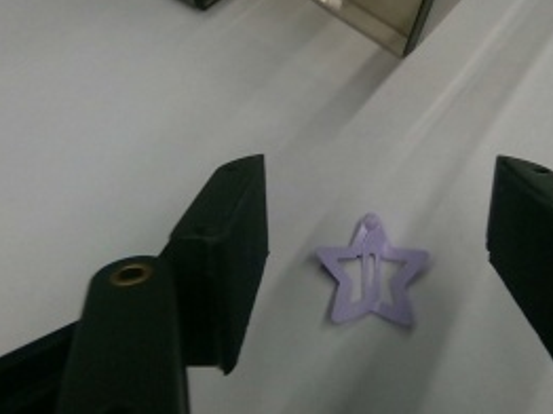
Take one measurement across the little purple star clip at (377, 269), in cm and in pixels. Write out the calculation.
Physical span ~ 2.6 cm
Edge pixels: (325, 266), (422, 272)
Span in the image = sqrt((422 - 325)**2 + (272 - 266)**2) = 97 px
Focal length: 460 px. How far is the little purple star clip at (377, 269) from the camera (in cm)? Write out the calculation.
Depth = focal length * physical span / span in the image = 460 * 2.6 / 97 = 12.3 cm
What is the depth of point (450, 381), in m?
0.108
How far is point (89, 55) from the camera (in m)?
0.159
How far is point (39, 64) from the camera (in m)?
0.156
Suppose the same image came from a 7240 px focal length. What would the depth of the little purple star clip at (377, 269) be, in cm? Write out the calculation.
Depth = focal length * physical span / span in the image = 7240 * 2.6 / 97 = 194.1 cm
